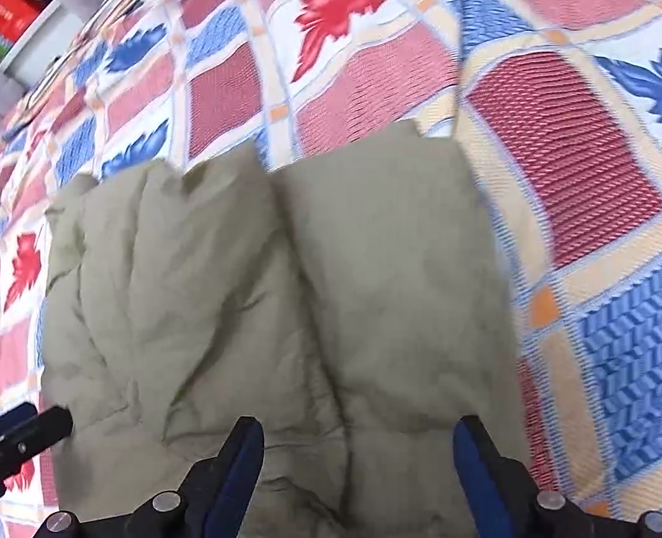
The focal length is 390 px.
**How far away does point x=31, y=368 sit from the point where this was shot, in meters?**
0.391 meters from the camera.

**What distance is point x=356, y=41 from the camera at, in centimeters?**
It's 31.3 centimeters away.

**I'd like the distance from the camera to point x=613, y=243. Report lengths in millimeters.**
It's 176 millimeters away.

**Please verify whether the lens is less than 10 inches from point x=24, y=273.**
No

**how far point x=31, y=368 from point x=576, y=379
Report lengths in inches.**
Around 22.6 inches, point to point.

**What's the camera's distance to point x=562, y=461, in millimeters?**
Somewhere near 150 millimeters.

